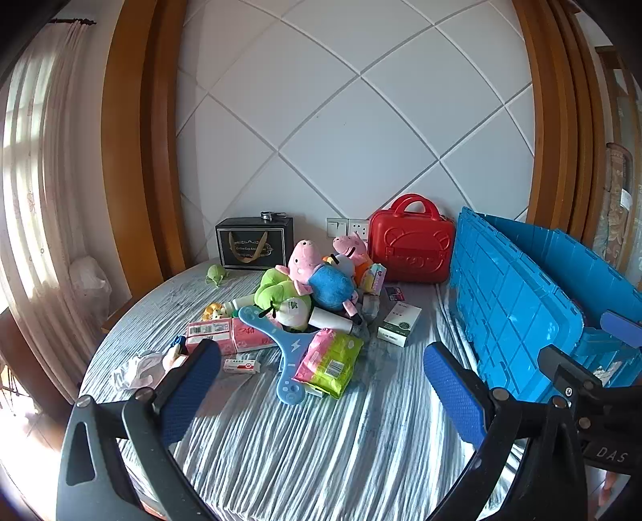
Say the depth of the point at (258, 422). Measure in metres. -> Its depth is about 0.381 m.
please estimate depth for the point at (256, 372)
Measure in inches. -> About 19.3 in.
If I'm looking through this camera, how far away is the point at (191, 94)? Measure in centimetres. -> It's 72.0 cm away.
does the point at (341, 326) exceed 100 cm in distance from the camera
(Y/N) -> N
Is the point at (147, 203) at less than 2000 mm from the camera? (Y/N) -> Y
